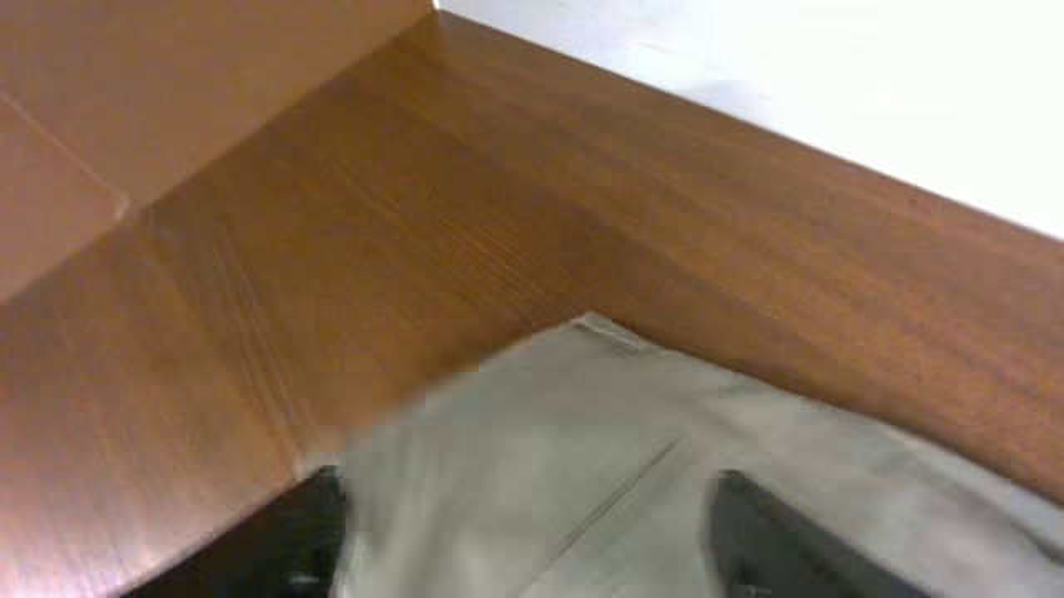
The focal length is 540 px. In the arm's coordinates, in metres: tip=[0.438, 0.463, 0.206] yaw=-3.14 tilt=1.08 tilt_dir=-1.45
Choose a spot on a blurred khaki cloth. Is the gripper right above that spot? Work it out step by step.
Blurred khaki cloth: at (665, 465)
Going straight down, the gripper lands: below the picture
Gap right in the picture: about 0.032 m
Gap up in the picture: about 0.077 m
Picture right, in the arm's axes = (cos(yaw), sin(yaw)) = (cos(-3.14), sin(-3.14)) = (-1.000, -0.002)
Picture up, in the arm's axes = (-sin(yaw), cos(yaw)) = (0.002, -1.000)
Move = gap right * picture right + gap up * picture up = 0.032 * (-1.000, -0.002) + 0.077 * (0.002, -1.000) = (-0.032, -0.077) m
Goal = tip + move = (0.438, 0.463) + (-0.032, -0.077) = (0.406, 0.386) m
Length of the move = sqrt((-0.032)^2 + (-0.077)^2) = 0.083 m
Lined up (within 0.02 m)? 0.083 >= 0.02, so no
